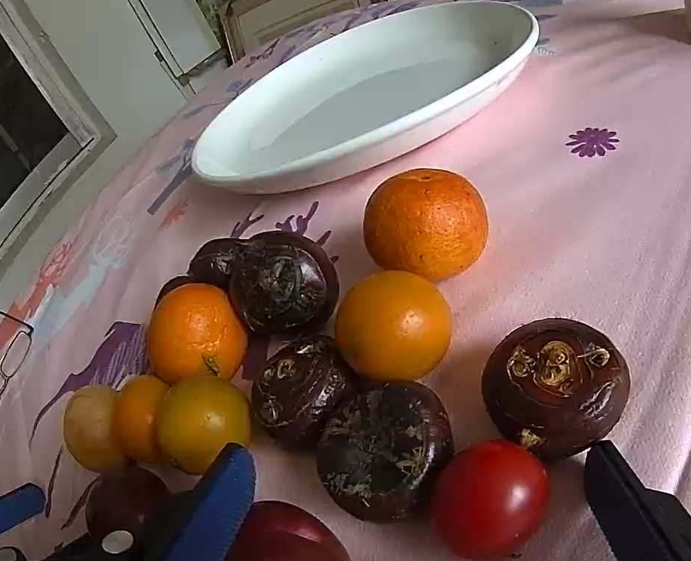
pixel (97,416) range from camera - 17 cm
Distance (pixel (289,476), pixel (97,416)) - 9 cm
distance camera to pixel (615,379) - 10 cm
